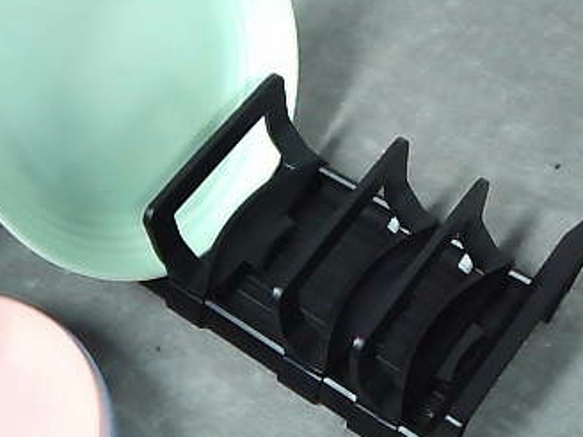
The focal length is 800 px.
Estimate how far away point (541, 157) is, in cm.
45.6
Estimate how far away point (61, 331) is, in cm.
37.2
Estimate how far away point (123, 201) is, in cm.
40.9
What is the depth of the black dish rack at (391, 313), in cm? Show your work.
Actual size ≈ 17.2 cm
Edge pixels: (204, 142), (516, 351)
Size in the image = √((516 − 204)² + (351 − 142)²) = 376 px
Depth = focal length × actual size / size in the image = 800 × 17.2 / 376 = 36.6 cm
